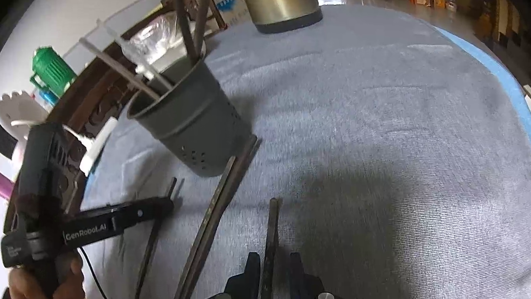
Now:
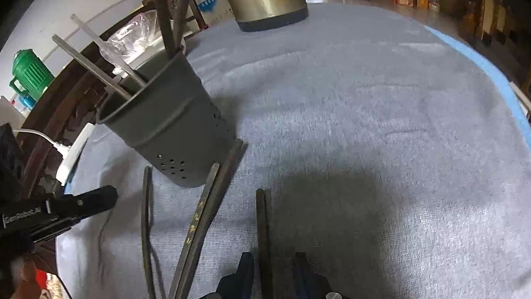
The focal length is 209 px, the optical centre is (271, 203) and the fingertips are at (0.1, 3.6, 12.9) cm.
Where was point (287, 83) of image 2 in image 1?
[299, 85]
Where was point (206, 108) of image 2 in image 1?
[224, 108]
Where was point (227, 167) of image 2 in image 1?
[242, 160]
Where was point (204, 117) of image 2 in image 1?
[222, 116]
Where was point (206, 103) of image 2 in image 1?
[224, 103]
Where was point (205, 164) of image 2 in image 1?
[223, 156]
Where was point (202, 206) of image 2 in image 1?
[218, 193]
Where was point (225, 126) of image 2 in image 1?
[241, 124]
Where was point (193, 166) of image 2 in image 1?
[212, 158]
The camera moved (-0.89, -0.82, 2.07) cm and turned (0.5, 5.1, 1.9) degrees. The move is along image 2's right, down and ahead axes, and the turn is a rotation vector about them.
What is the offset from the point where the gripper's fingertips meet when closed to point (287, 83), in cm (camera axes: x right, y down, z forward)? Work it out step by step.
Match in image 1: (299, 85)
Lens distortion: too large to triangulate
Estimated depth ≈ 20.9 cm
Right of the camera ≈ 1.9 cm
Down from the camera ≈ -13.7 cm
Offset = (right, down, depth) - fingertips = (1.9, -13.7, 20.9) - (0.1, 3.6, 12.9) = (1.8, -17.3, 8.0) cm
Between the fingers? no
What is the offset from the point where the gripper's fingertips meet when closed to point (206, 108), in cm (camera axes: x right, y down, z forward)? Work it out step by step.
Match in image 1: (224, 108)
Lens distortion: too large to triangulate
Estimated depth ≈ 13.8 cm
Right of the camera ≈ -4.8 cm
Down from the camera ≈ -7.1 cm
Offset = (right, down, depth) - fingertips = (-4.8, -7.1, 13.8) - (0.1, 3.6, 12.9) = (-4.9, -10.7, 0.9) cm
Between the fingers? no
